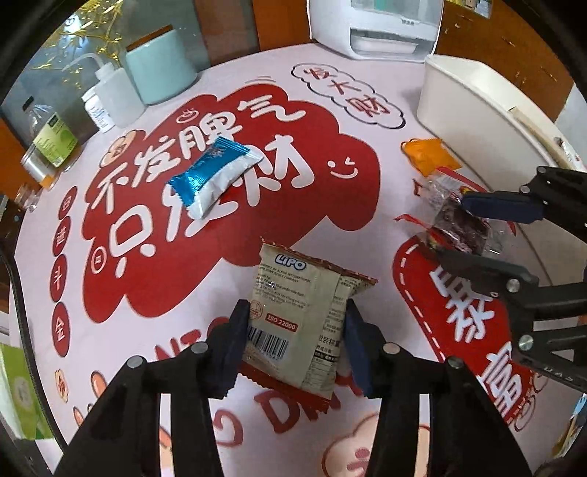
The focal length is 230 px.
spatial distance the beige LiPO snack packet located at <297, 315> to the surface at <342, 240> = 69 mm
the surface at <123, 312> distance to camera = 143 mm
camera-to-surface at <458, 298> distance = 131 mm
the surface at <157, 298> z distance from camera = 147 mm
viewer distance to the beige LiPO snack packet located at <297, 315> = 109 mm
